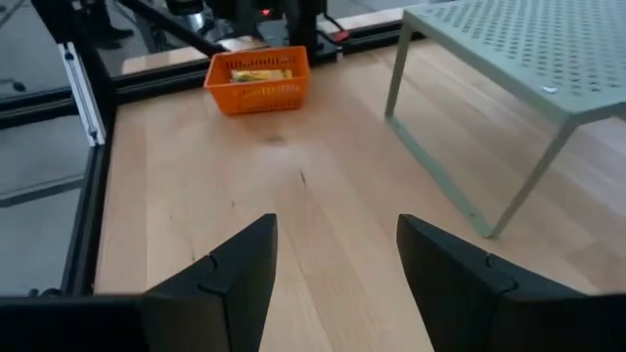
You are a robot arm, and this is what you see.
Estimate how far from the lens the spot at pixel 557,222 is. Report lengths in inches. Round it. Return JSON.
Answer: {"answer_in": 13}
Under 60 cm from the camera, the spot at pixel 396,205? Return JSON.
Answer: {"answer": true}
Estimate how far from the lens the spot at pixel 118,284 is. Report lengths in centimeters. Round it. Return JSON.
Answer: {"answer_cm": 30}
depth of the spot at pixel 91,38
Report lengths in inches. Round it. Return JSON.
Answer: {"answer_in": 19}
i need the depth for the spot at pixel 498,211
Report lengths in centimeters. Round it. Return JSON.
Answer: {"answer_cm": 34}
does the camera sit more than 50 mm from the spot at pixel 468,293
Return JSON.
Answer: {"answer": true}
